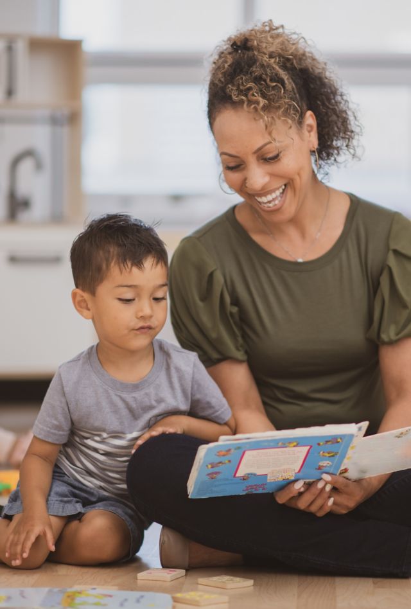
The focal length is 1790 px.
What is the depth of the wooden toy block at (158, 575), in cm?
237.3
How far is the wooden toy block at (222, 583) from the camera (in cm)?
234.3
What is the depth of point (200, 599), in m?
2.254
